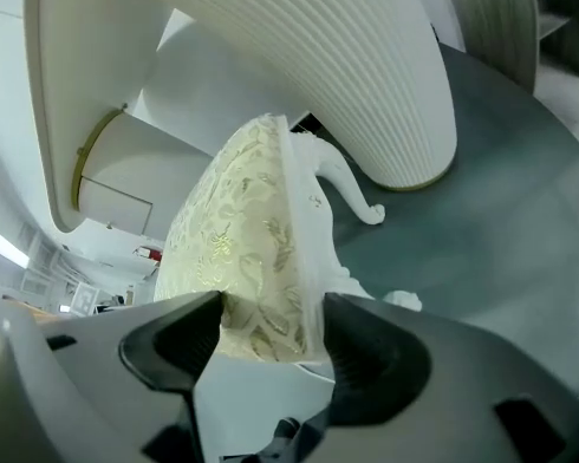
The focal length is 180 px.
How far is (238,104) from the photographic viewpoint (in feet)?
1.677

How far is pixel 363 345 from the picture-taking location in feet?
0.225

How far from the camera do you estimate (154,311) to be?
61mm

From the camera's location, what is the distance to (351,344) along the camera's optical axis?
0.074 meters

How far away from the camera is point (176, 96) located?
0.401 m

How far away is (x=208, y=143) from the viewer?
588 mm

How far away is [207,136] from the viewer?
566mm

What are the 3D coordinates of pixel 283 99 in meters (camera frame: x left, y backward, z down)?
(0.013, -0.546, -0.476)

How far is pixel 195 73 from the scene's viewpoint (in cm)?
36.8

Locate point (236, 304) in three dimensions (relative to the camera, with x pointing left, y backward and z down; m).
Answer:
(0.030, -0.100, 0.044)

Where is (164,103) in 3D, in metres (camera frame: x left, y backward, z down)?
(0.397, -0.402, -0.409)

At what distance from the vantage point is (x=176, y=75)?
1.131 ft
